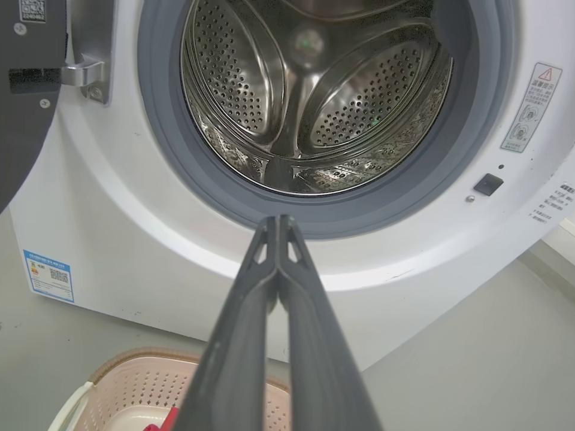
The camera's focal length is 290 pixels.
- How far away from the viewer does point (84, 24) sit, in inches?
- 9.3 in
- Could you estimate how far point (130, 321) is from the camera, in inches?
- 20.5 in
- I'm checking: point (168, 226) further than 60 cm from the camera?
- No
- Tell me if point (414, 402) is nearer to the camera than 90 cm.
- Yes
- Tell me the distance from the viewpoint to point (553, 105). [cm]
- 26.1 cm
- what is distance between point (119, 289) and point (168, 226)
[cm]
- 15.6 cm
